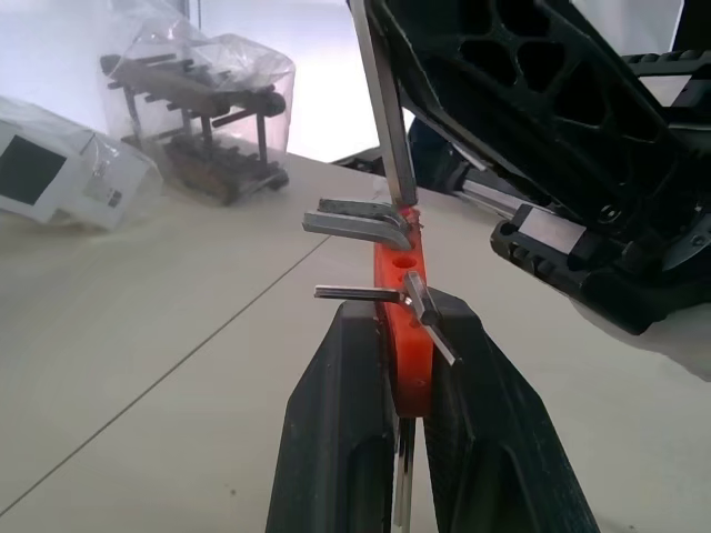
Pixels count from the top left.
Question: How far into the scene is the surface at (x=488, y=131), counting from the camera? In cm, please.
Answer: Around 7 cm.

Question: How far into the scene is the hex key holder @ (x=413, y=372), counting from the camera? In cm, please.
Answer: Around 7 cm.

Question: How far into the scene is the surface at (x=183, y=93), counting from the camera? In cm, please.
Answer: Around 45 cm.

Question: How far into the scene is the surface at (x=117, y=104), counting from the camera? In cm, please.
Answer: Around 50 cm.

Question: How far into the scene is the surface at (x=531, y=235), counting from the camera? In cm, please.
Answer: Around 11 cm.

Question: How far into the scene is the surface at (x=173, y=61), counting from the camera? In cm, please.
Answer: Around 47 cm.

